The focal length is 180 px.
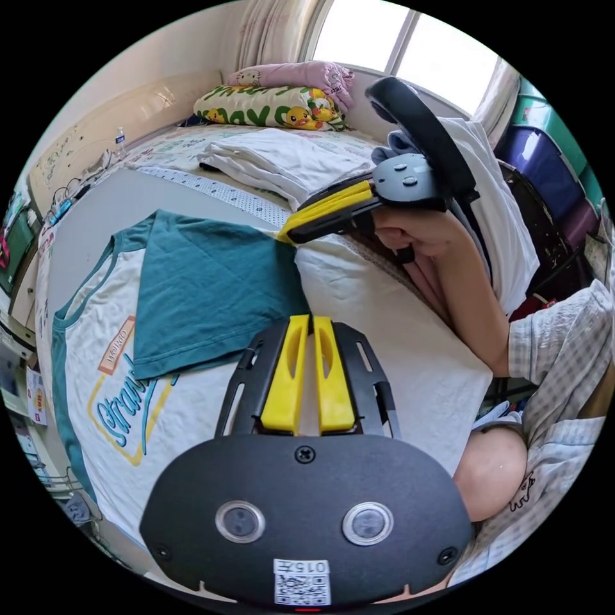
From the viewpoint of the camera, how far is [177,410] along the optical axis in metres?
0.122

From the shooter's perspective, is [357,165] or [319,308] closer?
[319,308]

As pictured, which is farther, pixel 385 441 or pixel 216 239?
pixel 216 239

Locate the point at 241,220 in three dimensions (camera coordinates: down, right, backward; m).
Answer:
(-0.143, -0.104, -0.242)

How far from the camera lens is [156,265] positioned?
0.181m

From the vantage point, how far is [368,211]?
0.116m

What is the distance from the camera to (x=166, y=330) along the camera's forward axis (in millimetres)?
152

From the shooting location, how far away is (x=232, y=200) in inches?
10.36

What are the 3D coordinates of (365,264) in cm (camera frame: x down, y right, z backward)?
(-7.0, 8.1, -24.4)

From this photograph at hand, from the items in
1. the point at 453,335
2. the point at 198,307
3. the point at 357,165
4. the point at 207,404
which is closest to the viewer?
the point at 207,404

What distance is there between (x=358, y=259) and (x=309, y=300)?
0.106 meters

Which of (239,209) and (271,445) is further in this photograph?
(239,209)

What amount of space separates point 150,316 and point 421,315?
34.1 cm

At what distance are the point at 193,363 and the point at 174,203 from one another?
0.314 metres

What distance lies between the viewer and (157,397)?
124 mm

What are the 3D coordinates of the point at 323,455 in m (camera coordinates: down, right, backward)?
(0.043, 0.004, -0.045)

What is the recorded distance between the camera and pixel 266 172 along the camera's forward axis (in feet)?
0.890

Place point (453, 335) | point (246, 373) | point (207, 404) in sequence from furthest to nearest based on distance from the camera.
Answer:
point (453, 335), point (207, 404), point (246, 373)

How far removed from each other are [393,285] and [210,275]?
238mm

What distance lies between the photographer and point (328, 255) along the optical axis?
9.31 inches

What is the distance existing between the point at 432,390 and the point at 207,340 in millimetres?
256

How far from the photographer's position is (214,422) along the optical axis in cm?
12.3
